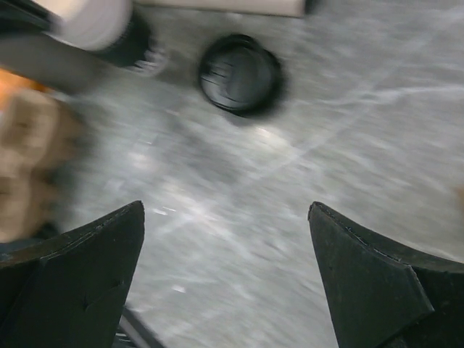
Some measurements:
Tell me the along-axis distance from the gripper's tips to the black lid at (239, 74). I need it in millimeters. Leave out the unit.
235
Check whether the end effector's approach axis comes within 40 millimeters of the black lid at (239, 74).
Nope.
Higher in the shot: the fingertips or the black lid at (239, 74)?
The black lid at (239, 74).
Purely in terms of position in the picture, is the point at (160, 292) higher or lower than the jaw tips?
Lower.
